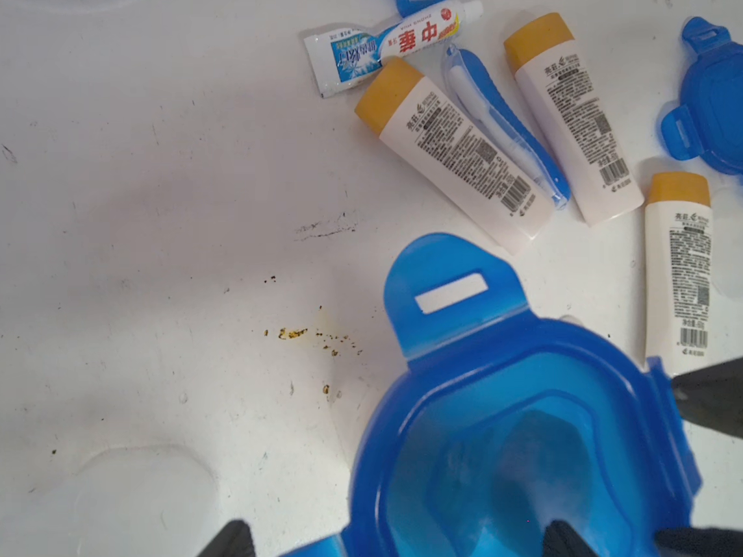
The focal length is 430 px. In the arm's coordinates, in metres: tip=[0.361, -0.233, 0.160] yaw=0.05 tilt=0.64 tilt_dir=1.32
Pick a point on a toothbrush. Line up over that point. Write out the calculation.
Toothbrush: pixel (503, 124)
Spot straight below the gripper: (377, 532)
Gap right in the image ≈ 0.103 m
Gap up in the image ≈ 0.160 m
Image right, in the arm's axes = (cos(yaw), sin(yaw)) = (cos(0.05), sin(0.05)) = (0.999, 0.050)
Image up, in the arm's axes = (-sin(yaw), cos(yaw)) = (-0.050, 0.999)
Move = gap right * image right + gap up * image up = 0.103 * (0.999, 0.050) + 0.160 * (-0.050, 0.999) = (0.095, 0.165) m
Target = tip + move = (0.361, -0.233) + (0.095, 0.165) = (0.456, -0.068) m
Distance to move = sqrt(0.095^2 + 0.165^2) = 0.190 m
Lined up already (within 0.02 m)? 0.190 >= 0.02, so no
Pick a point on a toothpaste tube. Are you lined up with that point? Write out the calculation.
Toothpaste tube: pixel (390, 45)
Spot straight below the gripper: (377, 532)
Gap right in the image ≈ 0.034 m
Gap up in the image ≈ 0.195 m
Image right, in the arm's axes = (cos(yaw), sin(yaw)) = (cos(0.05), sin(0.05)) = (0.999, 0.050)
Image up, in the arm's axes = (-sin(yaw), cos(yaw)) = (-0.050, 0.999)
Move = gap right * image right + gap up * image up = 0.034 * (0.999, 0.050) + 0.195 * (-0.050, 0.999) = (0.024, 0.197) m
Target = tip + move = (0.361, -0.233) + (0.024, 0.197) = (0.385, -0.036) m
Distance to move = sqrt(0.024^2 + 0.197^2) = 0.198 m
Lined up (within 0.02 m)? 0.198 >= 0.02, so no
